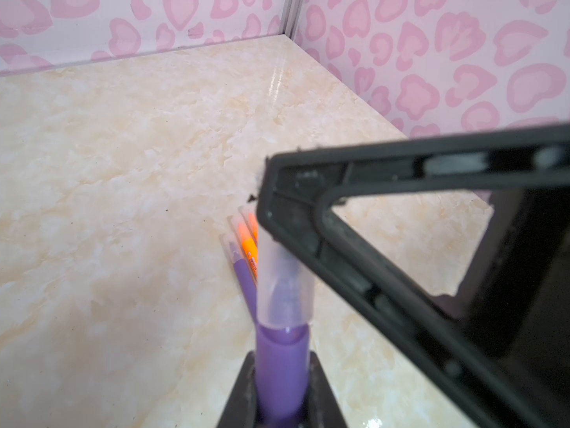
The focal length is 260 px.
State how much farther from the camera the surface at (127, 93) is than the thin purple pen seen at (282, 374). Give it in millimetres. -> 352
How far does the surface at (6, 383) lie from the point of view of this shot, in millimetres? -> 203
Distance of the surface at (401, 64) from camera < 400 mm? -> no
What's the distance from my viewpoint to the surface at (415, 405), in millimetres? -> 278
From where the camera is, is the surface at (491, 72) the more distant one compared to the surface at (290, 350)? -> yes
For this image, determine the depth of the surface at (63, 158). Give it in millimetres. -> 325
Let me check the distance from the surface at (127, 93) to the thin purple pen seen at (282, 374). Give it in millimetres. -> 483
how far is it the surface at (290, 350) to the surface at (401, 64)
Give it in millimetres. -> 655
